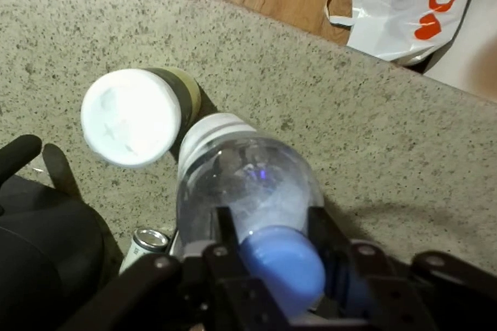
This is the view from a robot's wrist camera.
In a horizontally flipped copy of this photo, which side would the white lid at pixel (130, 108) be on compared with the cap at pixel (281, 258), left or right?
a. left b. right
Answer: b. right
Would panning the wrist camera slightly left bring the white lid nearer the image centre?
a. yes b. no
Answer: a. yes
